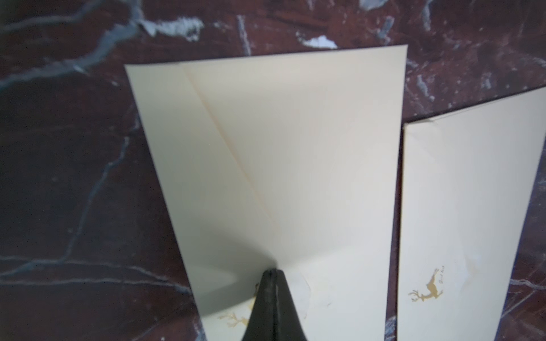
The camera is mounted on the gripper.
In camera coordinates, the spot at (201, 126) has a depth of 7.3 cm.
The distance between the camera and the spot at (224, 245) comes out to 8.7 cm.
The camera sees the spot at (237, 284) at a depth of 9.3 cm.
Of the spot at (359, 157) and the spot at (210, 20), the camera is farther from the spot at (359, 157).
